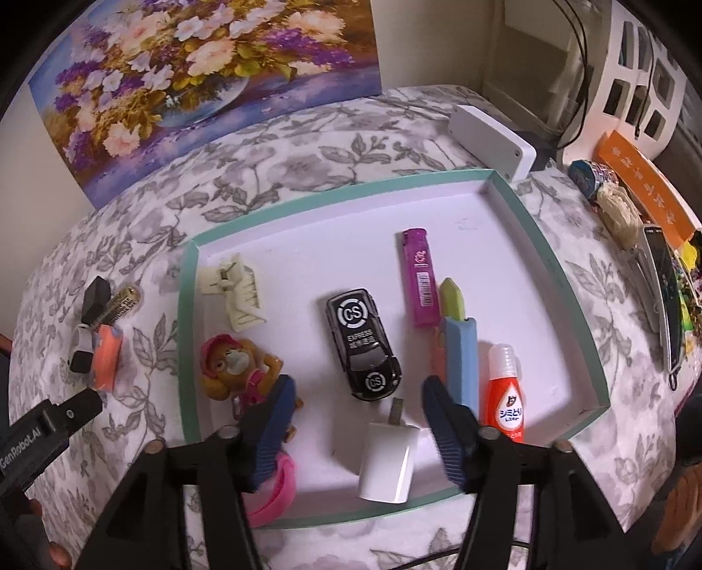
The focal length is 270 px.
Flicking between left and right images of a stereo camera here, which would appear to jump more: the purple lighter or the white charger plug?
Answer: the white charger plug
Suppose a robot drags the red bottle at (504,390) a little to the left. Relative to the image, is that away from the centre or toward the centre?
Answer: toward the centre
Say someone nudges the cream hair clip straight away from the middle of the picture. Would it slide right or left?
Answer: left
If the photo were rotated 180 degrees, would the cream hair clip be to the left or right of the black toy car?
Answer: right
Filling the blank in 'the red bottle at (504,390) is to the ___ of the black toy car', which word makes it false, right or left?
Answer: left
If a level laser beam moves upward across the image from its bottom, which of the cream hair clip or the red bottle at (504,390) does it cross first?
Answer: the red bottle
